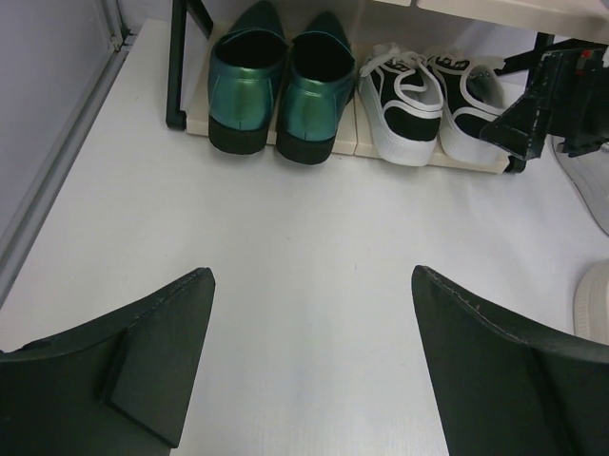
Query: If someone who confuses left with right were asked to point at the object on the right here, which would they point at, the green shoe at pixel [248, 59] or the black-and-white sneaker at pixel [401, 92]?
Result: the green shoe
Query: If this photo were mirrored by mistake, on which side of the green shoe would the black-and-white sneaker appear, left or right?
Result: left
